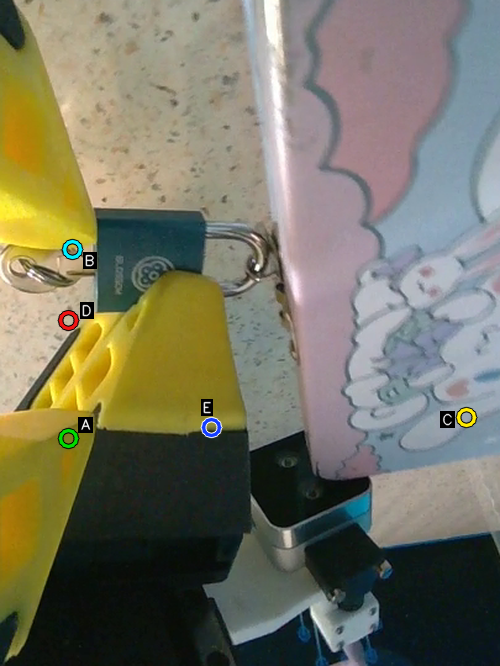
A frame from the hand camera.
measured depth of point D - 20 centimeters.
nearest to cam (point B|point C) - Point B.
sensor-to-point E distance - 11 centimeters.
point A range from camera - 8 centimeters.
